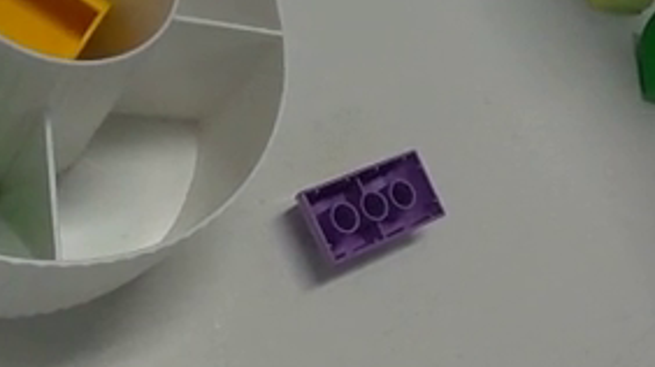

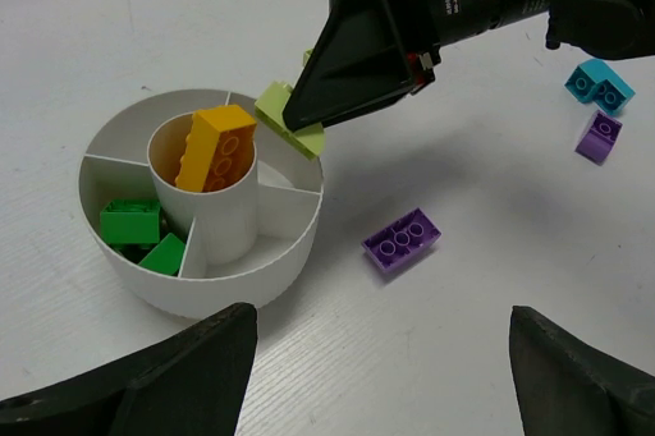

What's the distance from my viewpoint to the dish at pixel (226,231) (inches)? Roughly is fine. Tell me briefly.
13 inches.

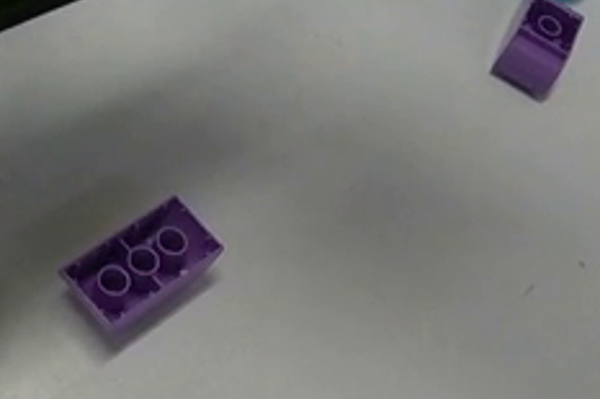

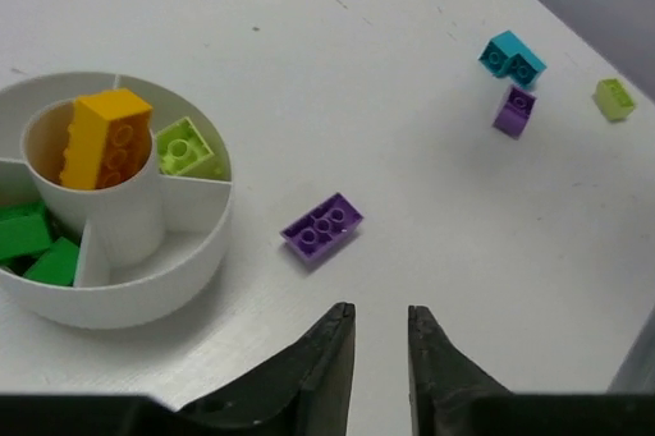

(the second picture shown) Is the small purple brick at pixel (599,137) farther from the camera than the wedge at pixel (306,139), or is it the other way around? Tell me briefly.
I think the small purple brick.

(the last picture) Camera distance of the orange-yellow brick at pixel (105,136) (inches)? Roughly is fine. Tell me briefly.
The depth is 10 inches.

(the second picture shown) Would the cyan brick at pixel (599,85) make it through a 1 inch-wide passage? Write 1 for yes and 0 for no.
0

